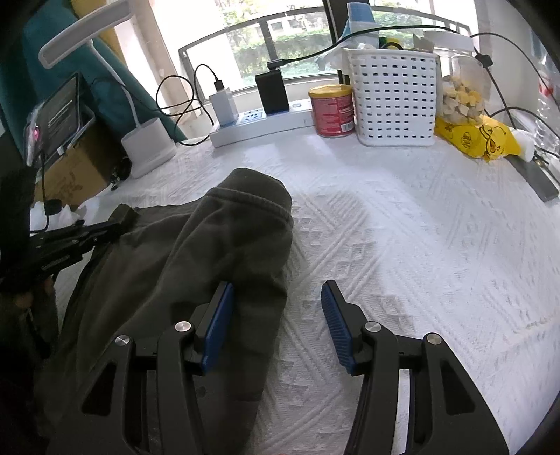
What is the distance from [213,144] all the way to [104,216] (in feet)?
0.731

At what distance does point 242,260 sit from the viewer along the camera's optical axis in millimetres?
122

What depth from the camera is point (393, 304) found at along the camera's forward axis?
111 mm

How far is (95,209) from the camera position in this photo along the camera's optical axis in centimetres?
30.9

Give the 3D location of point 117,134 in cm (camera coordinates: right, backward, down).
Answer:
(-36.3, -35.5, -21.4)

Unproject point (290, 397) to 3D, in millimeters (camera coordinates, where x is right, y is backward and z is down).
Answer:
(7, -92, 92)

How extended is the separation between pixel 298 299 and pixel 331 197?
0.313ft

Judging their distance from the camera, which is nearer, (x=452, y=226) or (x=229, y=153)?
(x=452, y=226)

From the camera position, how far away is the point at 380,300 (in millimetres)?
116

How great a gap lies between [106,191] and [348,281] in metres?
0.468

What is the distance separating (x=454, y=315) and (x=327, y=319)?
83 mm

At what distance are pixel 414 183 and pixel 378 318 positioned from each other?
0.426 ft

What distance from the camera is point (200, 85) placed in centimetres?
152.7

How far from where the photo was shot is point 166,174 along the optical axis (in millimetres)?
303

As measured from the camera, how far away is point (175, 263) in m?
0.119

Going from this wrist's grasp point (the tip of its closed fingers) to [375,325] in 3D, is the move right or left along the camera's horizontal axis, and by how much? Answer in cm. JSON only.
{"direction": "right", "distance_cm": 3.9}

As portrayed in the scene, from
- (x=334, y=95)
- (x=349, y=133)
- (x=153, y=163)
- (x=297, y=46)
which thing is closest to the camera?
(x=334, y=95)

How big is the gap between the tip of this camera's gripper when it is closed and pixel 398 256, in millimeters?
84

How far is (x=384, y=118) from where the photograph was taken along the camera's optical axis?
0.189m

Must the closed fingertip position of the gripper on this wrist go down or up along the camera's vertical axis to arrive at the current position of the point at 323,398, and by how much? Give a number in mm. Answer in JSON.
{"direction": "down", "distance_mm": 54}

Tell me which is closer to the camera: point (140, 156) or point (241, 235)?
point (241, 235)

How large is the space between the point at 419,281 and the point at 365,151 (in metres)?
0.160

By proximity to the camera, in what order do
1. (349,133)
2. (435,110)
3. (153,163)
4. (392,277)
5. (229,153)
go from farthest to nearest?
1. (153,163)
2. (229,153)
3. (349,133)
4. (435,110)
5. (392,277)

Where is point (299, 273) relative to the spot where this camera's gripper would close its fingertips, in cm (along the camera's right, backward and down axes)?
(1.4, -1.5, -0.7)

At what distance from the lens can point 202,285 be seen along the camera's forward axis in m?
0.114

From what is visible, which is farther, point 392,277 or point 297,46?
point 297,46

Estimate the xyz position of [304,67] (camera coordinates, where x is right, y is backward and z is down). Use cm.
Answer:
(22.3, -140.1, -133.6)
